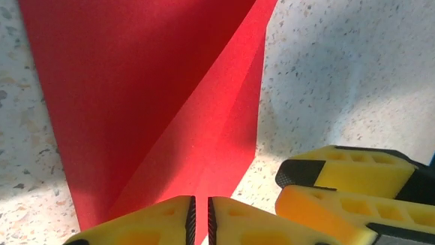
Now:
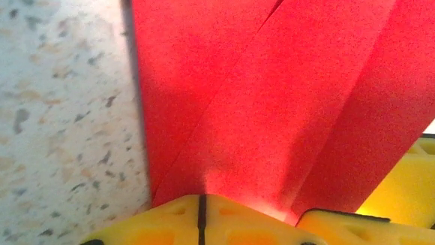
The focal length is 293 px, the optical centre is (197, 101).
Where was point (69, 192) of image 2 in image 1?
[37, 155]
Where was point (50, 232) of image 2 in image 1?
[22, 186]
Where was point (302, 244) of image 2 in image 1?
on the gripper
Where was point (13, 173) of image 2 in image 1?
out of view
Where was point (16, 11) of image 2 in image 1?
out of view
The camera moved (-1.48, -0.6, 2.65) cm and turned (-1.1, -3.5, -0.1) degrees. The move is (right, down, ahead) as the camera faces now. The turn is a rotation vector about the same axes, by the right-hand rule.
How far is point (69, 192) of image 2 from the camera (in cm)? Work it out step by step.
In image 1: (37, 155)
Lens distortion: small
With the camera's turn undone = (37, 155) rotated by (1.1, 3.5, 0.1) degrees = (60, 147)
Shift in y = 147 − 192 = -45 px
Pixels from centre = 147 − 101 = 46 px
Depth = (focal length × move down − pixels from centre × move ahead) / shift = (293 × (-0.6) − 46 × 2.65) / (-45) = (-175.8 − 121.9) / (-45) = -297.7 / (-45) = 6.6 cm
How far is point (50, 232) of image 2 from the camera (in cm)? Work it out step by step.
In image 1: (22, 186)
Lens distortion: small
With the camera's turn undone = (22, 186) rotated by (1.1, 3.5, 0.1) degrees = (46, 177)
Shift in y = 177 − 232 = -55 px
Pixels from centre = 177 − 101 = 76 px
Depth = (focal length × move down − pixels from centre × move ahead) / shift = (293 × (-0.6) − 76 × 2.65) / (-55) = (-175.8 − 201.4) / (-55) = -377.2 / (-55) = 6.9 cm
